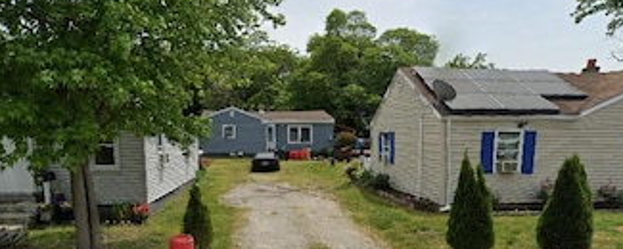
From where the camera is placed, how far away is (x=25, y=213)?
441 inches

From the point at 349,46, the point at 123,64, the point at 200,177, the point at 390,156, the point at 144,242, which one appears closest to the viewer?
the point at 123,64

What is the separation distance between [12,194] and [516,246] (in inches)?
464

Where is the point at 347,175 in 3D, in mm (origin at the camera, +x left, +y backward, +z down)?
(-1864, -18778, 2298)

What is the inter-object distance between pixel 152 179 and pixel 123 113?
5795 mm

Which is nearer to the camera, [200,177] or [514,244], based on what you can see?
[514,244]

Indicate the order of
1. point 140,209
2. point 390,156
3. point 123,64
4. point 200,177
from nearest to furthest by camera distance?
1. point 123,64
2. point 140,209
3. point 390,156
4. point 200,177

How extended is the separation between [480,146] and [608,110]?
3965 mm

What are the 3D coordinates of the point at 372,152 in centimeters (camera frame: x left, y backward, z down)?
(-282, -1772, 121)

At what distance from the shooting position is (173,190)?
48.2 feet

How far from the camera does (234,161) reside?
28719 mm

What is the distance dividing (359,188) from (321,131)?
647 inches

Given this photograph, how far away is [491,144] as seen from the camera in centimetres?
1024

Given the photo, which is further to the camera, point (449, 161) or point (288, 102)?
point (288, 102)

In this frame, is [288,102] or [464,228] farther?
[288,102]

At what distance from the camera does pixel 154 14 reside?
605 cm

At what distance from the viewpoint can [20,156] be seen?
6.04 meters

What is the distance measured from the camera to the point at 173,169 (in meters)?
14.6

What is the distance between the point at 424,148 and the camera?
38.3 feet

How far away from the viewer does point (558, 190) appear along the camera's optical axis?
231 inches

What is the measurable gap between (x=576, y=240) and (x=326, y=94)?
109 feet

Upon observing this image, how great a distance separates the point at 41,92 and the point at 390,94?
36.7 ft

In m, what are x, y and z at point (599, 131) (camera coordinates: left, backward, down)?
(-8.17, -10.04, 0.20)
